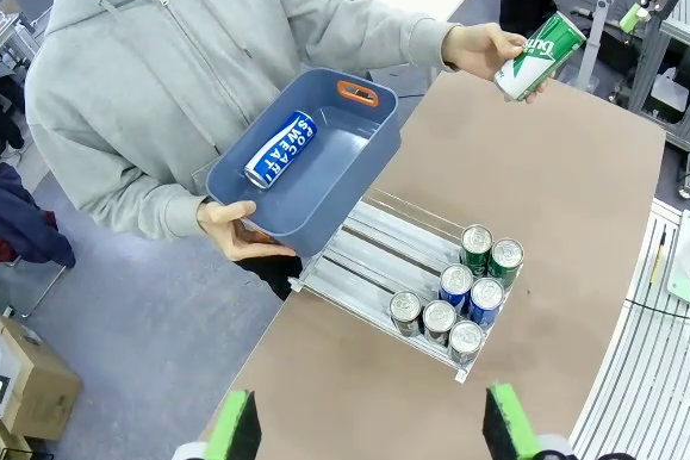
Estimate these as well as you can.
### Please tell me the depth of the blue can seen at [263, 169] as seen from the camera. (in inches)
25.0 inches

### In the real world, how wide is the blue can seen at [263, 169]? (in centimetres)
5.1 centimetres

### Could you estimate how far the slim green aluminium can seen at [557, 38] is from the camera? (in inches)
17.5 inches

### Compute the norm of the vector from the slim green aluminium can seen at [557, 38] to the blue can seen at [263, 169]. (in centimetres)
45.7 centimetres

